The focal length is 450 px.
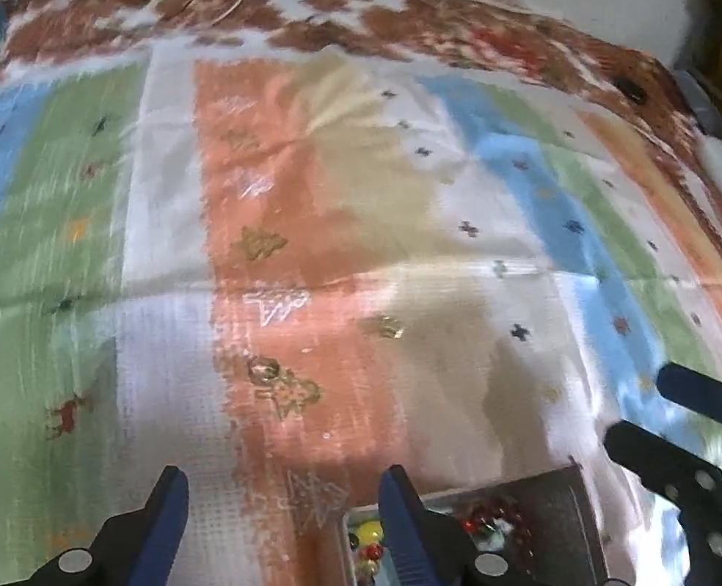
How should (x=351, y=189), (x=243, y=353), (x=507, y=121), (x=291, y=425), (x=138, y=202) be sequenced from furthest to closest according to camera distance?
(x=507, y=121)
(x=351, y=189)
(x=138, y=202)
(x=243, y=353)
(x=291, y=425)

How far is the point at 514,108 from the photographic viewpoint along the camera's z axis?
63.0 centimetres

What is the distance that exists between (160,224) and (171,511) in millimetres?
280

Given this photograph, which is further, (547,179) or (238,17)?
(238,17)

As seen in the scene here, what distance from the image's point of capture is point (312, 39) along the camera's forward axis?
2.035 feet

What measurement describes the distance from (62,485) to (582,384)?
0.38 m

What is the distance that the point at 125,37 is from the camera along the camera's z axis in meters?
0.53

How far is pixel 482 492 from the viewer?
213 millimetres

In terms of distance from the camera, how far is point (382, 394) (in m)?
0.29

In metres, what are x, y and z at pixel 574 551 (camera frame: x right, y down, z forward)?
(0.126, 0.134, 0.199)

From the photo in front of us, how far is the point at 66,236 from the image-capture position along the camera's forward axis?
0.29 meters

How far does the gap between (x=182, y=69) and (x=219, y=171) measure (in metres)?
0.23

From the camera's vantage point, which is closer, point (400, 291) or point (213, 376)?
point (213, 376)

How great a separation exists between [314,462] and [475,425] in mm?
115

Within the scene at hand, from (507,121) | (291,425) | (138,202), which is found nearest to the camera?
(291,425)

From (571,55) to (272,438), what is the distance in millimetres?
1037

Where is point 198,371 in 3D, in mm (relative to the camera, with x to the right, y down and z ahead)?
(-98, 47, 258)

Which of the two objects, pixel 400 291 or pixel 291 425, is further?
pixel 400 291

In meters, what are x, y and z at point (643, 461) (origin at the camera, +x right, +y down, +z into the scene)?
(0.105, 0.054, 0.131)

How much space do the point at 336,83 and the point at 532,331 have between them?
0.36 meters

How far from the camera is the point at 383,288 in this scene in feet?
1.08

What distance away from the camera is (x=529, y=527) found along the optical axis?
23.6 centimetres

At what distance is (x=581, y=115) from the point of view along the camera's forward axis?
2.376 ft
